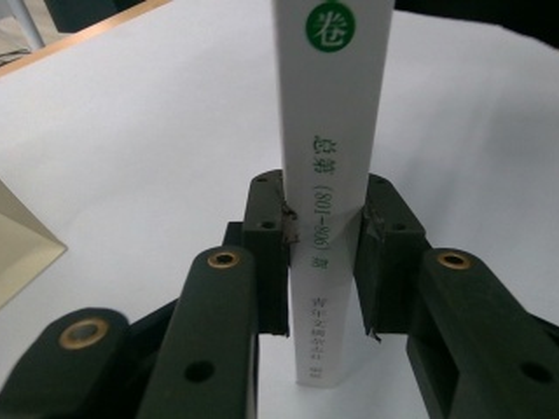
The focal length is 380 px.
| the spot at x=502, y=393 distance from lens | 4.7cm. |
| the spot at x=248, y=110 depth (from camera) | 30.8cm. |
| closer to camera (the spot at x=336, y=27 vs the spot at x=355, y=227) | The spot at x=336, y=27. |
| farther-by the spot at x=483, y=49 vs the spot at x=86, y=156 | 9.7cm. |
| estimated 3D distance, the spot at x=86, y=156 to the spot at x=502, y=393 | 28.9cm. |
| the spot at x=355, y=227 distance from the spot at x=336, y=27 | 4.6cm. |
